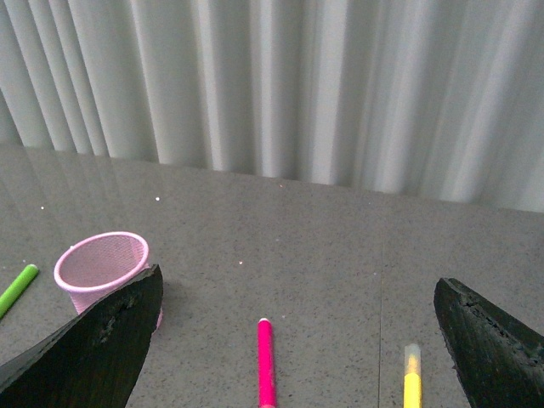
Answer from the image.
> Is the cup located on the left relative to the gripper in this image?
yes
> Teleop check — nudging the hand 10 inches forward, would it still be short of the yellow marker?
no
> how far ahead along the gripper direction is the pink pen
around 5.5 inches
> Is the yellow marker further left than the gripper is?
no
